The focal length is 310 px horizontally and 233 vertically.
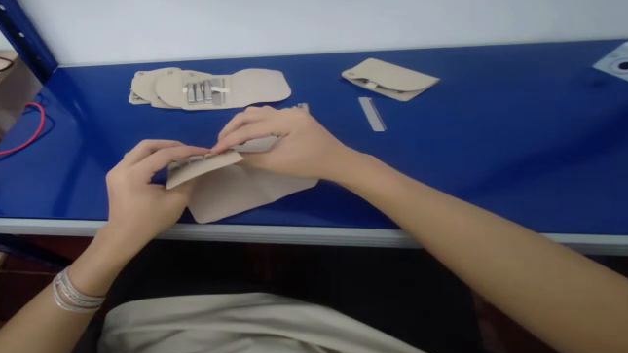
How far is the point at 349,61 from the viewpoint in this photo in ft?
1.65

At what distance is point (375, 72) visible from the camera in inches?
19.17

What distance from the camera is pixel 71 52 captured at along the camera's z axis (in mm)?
395

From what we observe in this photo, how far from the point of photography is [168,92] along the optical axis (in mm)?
389

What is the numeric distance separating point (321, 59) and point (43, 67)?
0.48 metres

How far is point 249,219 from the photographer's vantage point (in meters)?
0.32

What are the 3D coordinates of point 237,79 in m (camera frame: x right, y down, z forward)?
(-0.104, -0.195, 0.449)

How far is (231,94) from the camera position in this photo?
1.393ft

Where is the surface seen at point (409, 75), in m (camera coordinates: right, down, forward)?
(0.127, -0.189, 0.493)

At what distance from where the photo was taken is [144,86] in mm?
384

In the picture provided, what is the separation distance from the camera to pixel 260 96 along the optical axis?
0.43m

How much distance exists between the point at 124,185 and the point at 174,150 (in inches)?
2.38

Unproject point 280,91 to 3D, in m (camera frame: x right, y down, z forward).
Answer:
(-0.040, -0.161, 0.447)

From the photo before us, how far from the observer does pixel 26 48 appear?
1.136 feet
